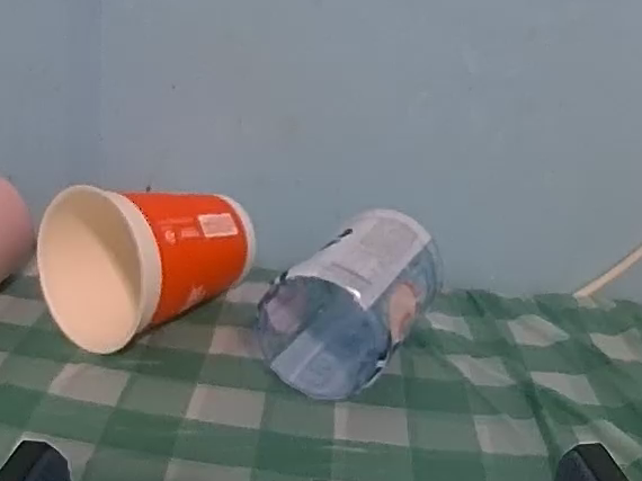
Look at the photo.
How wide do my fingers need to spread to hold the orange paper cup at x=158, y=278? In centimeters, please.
7.4 cm.
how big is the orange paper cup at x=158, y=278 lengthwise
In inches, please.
4.7 in.
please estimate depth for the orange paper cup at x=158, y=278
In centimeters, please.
34.7 cm.
